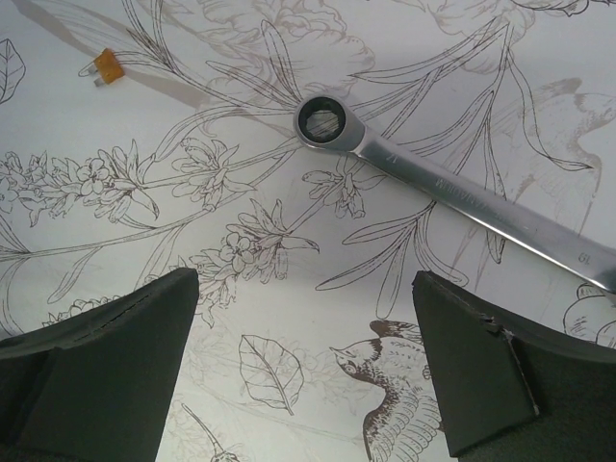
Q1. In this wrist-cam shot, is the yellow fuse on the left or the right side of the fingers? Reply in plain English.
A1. With the gripper as reference, the yellow fuse sits to the left.

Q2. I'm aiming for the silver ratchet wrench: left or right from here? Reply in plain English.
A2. Horizontally, the silver ratchet wrench is offset from the gripper to the right.

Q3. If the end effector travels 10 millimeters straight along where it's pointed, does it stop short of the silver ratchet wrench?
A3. Yep.

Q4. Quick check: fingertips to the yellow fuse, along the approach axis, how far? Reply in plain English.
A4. The forward distance from the fingertips along the gripper's axis to the yellow fuse is 145 millimeters.

